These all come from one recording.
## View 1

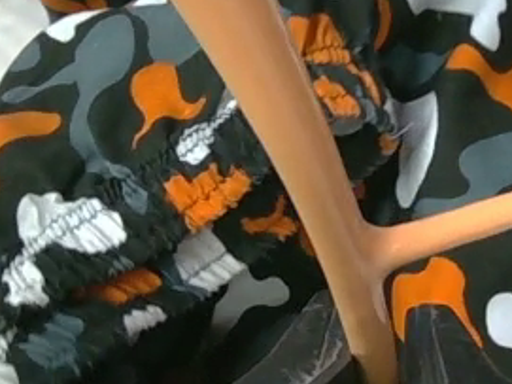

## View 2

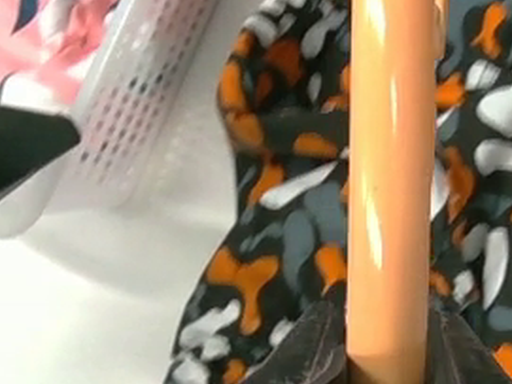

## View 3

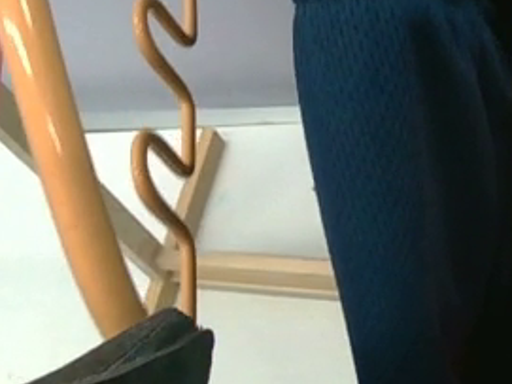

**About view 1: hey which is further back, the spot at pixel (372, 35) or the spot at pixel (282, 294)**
the spot at pixel (282, 294)

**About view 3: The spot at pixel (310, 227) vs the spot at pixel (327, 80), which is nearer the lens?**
the spot at pixel (327, 80)

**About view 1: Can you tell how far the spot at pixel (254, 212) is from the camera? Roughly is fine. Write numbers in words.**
eighteen centimetres

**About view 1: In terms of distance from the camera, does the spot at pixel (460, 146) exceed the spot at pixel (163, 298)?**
yes

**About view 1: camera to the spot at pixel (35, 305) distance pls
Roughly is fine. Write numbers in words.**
nineteen centimetres

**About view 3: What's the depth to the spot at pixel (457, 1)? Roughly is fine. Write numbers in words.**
thirteen centimetres

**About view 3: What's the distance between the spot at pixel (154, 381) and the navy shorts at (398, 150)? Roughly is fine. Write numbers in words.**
five centimetres

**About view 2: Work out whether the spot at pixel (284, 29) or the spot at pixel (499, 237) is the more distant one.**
the spot at pixel (284, 29)

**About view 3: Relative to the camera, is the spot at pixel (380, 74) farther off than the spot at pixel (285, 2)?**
no

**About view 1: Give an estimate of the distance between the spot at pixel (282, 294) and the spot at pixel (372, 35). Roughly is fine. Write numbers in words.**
nine centimetres

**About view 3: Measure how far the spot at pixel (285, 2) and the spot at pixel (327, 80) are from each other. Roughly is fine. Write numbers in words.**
fifty-five centimetres

